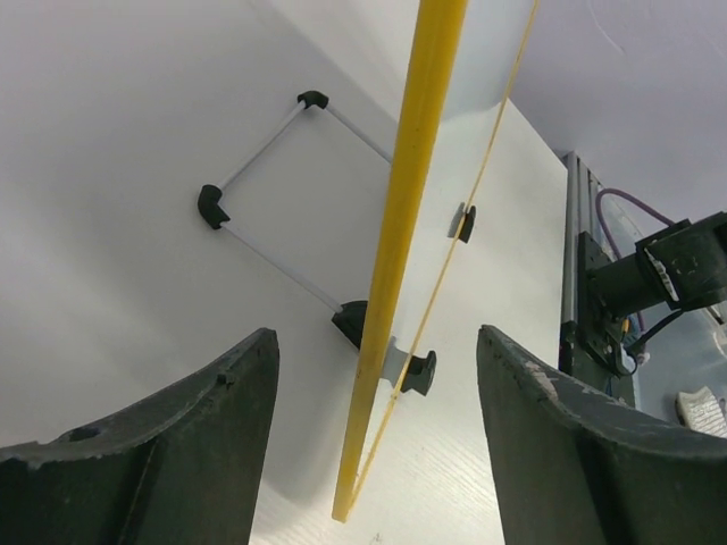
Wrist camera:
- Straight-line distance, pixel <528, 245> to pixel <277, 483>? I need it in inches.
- 15.1 inches
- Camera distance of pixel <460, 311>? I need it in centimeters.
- 38.6 centimeters
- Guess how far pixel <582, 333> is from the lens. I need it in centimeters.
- 49.0 centimeters
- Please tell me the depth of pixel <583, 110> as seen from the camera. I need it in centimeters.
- 72.9 centimeters
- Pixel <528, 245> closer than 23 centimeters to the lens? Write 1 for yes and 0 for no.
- 0
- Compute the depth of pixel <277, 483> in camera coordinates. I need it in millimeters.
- 231 millimeters
